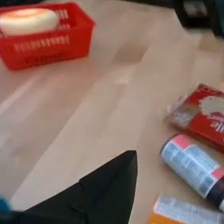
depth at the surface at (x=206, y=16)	22.6 cm
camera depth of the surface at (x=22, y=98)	37.1 cm
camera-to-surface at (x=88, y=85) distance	39.2 cm
